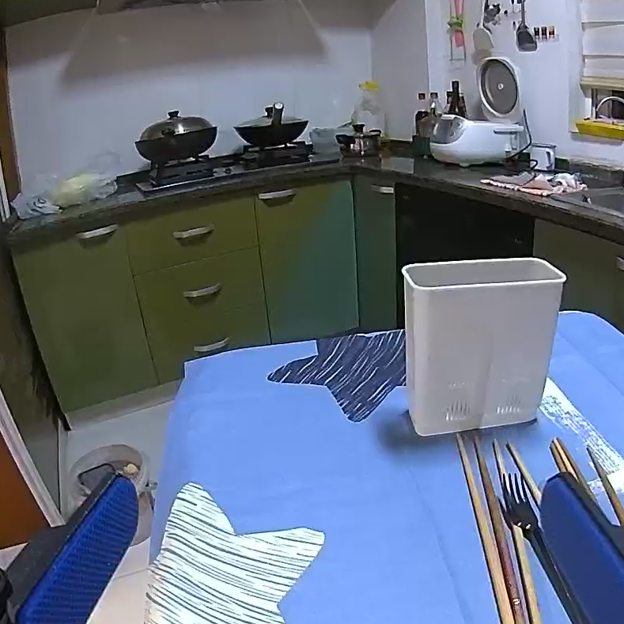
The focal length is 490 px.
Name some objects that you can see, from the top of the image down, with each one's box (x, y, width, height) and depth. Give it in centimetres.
white rice cooker: [430, 56, 97, 109]; 152.8 cm
black wok: [236, 103, 72, 45]; 174.9 cm
black wok: [135, 111, 82, 54]; 158.1 cm
white plastic container: [403, 258, 162, 178]; 42.0 cm
trash can: [64, 444, 91, 101]; 123.0 cm

